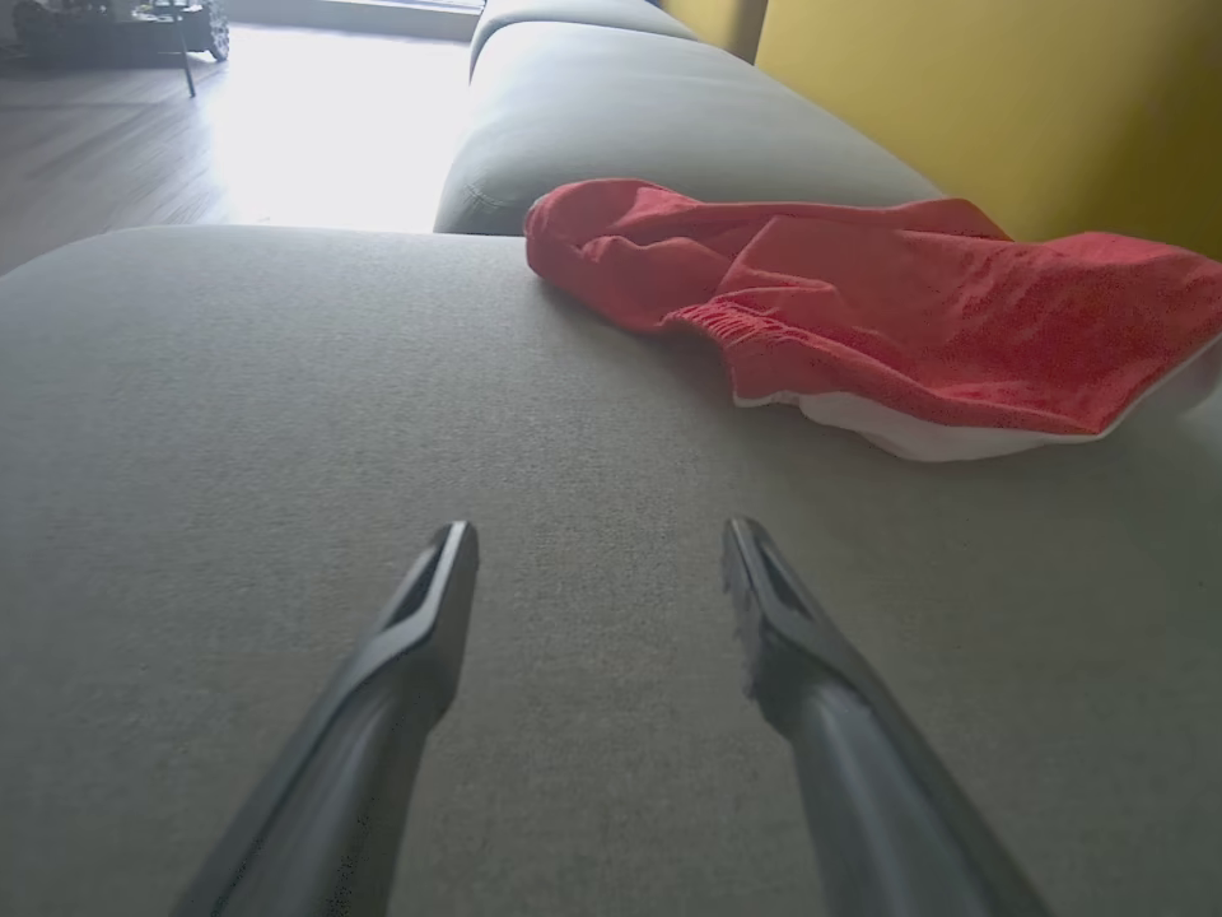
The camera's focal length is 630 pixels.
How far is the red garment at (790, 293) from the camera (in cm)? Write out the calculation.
Actual size ≈ 27.4 cm
Endpoints: (529, 264), (1214, 342)
Apparent size = √((1214 − 529)² + (342 − 264)²) = 689 px
Depth = focal length × actual size / apparent size = 630 × 27.4 / 689 = 25.1 cm
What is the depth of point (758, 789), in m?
0.14
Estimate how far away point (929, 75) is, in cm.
76.8
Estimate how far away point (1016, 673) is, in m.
0.17
